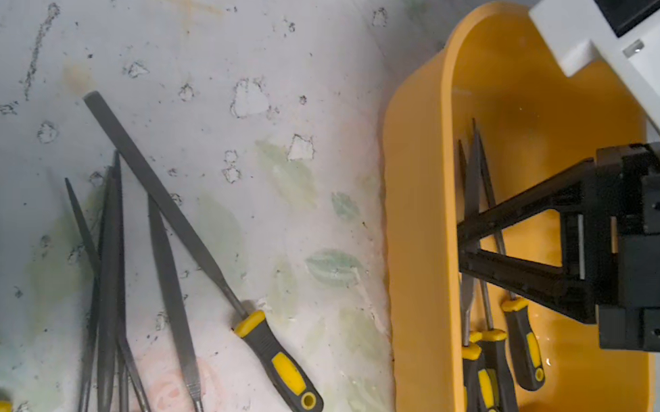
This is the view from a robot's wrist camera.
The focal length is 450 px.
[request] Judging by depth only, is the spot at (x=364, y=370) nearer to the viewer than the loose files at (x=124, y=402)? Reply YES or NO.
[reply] NO
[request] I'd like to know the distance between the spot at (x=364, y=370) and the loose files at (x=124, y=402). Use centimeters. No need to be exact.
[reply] Roughly 13 centimeters.
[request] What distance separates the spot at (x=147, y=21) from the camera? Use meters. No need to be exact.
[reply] Maybe 0.22 meters.
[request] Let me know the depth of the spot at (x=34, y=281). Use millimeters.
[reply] I'd estimate 182 millimeters.
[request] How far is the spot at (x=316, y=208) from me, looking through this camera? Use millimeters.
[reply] Approximately 249 millimeters.
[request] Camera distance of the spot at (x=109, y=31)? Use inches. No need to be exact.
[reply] 8 inches from the camera.
